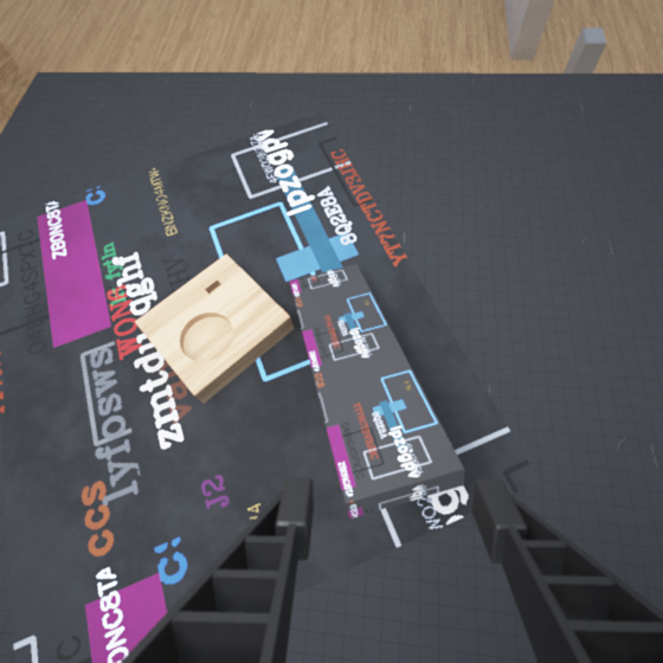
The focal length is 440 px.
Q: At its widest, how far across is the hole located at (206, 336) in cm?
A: about 4.5 cm
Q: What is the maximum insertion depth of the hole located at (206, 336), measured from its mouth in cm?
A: about 0.9 cm
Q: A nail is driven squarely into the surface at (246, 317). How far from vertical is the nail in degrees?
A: about 0 deg
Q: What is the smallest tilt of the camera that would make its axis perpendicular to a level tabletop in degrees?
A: about 26 deg
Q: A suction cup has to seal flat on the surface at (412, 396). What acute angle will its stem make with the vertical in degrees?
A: about 26 deg
